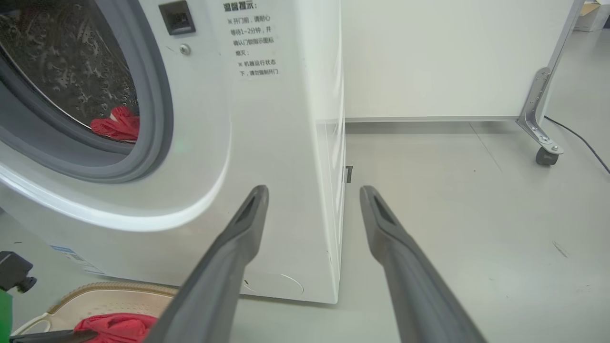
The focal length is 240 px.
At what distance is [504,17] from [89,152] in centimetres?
87.4

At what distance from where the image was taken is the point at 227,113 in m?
0.197

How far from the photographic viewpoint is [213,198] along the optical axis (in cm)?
25.0

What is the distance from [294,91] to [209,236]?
226mm

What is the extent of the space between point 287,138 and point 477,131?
0.847 metres

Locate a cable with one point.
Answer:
(588, 145)

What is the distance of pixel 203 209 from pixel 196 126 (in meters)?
0.100

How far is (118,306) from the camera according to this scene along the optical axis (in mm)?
352

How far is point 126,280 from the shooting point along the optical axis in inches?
18.77

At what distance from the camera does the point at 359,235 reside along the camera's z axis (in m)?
0.515

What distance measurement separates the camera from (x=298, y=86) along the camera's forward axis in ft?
0.523

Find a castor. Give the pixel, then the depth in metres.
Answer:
[546,156], 0.601 metres

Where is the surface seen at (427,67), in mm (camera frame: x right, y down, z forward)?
(343, -287, 653)

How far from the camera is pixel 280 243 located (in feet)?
0.939

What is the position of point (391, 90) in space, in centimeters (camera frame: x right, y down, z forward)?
(26.3, -24.3, 71.4)

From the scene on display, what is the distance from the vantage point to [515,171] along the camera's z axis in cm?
61.8

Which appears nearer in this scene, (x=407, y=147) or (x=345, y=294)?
(x=345, y=294)

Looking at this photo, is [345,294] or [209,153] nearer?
[209,153]

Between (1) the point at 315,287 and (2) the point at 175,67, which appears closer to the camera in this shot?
(2) the point at 175,67
